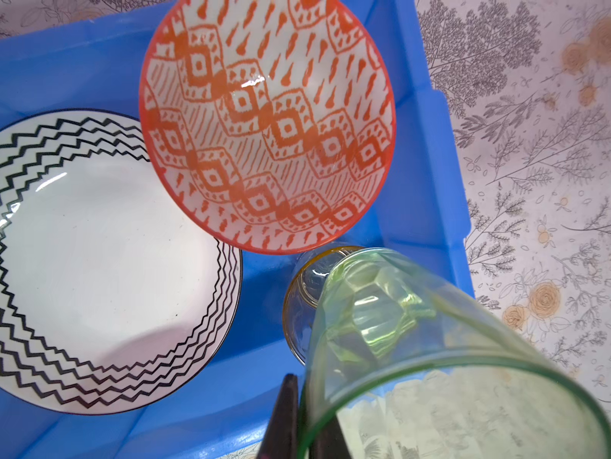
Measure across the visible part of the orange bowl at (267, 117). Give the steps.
Real size ~ 11.7 cm
Opposite edges: (142, 127), (395, 127)
Size in the image = 395 - 142 = 253 px
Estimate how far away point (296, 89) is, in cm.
15.9
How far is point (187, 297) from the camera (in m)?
0.223
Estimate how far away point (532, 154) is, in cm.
27.4
